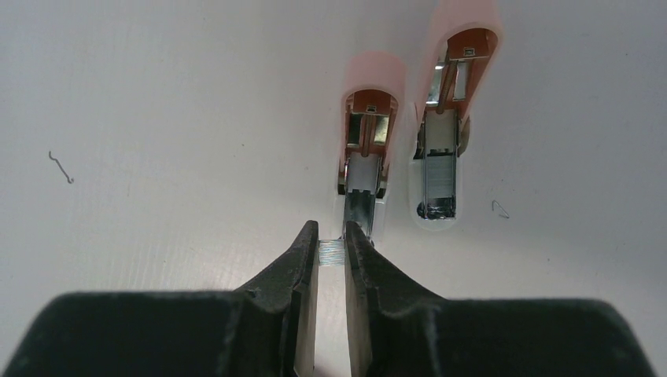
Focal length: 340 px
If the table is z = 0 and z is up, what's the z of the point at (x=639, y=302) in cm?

0.0 cm.

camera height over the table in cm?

18.2 cm.

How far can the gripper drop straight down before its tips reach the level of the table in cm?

3.7 cm.

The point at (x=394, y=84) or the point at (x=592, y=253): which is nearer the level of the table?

The point at (x=592, y=253).

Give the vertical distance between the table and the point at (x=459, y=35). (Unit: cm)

6.6 cm.

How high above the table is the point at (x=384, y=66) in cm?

6.9 cm.

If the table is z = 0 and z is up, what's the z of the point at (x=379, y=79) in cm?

7.2 cm.

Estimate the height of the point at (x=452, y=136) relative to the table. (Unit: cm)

2.0 cm.

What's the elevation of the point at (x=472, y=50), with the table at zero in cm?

6.3 cm.

